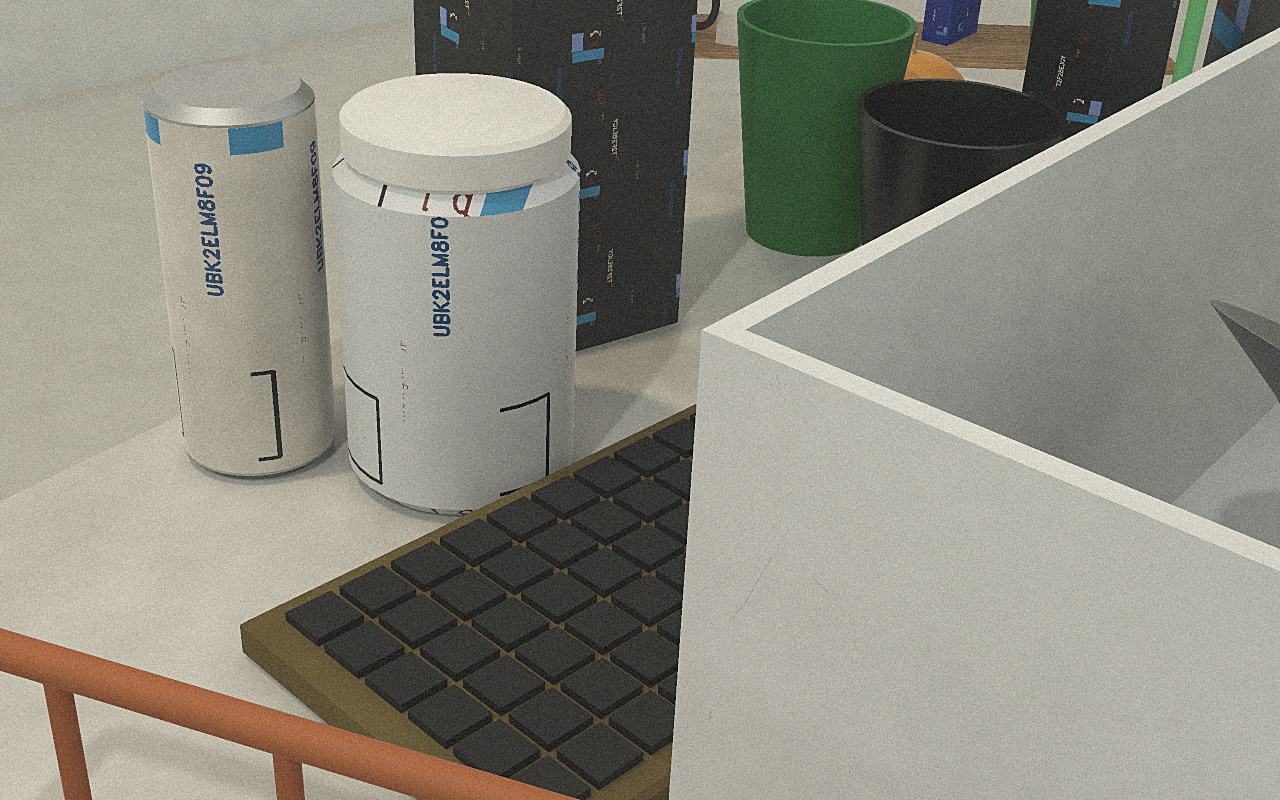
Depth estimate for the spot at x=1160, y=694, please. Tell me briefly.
Close to 25 centimeters.
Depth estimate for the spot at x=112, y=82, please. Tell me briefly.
Close to 270 centimeters.
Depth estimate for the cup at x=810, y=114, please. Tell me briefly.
Close to 68 centimeters.
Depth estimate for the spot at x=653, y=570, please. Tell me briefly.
Close to 48 centimeters.
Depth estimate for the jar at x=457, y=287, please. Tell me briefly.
Close to 48 centimeters.
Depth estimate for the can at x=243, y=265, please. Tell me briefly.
Close to 50 centimeters.
